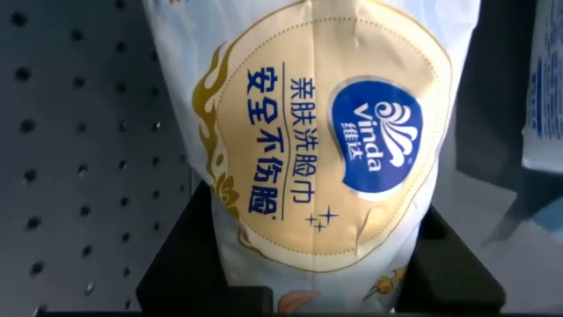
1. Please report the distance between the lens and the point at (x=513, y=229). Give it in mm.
Depth: 184 mm.
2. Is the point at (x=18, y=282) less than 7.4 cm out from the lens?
No
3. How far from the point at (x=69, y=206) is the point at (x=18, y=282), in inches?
They're about 1.7 in apart.
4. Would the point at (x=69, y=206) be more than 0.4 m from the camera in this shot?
No
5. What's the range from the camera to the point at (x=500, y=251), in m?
0.188 m from the camera.
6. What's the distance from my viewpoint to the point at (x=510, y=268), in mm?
Roughly 186 mm.
